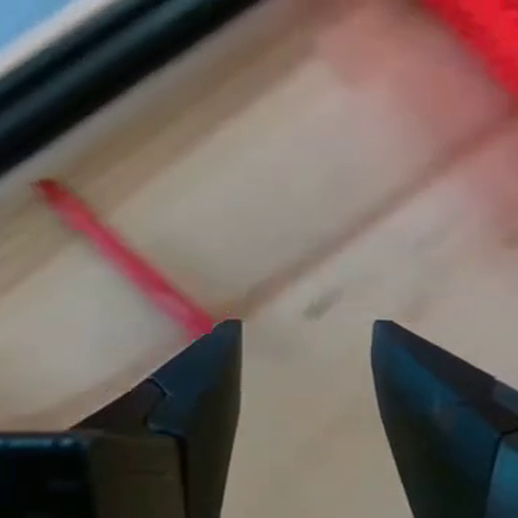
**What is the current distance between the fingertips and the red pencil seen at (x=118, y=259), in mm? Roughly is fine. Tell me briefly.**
Estimated at 89 mm.

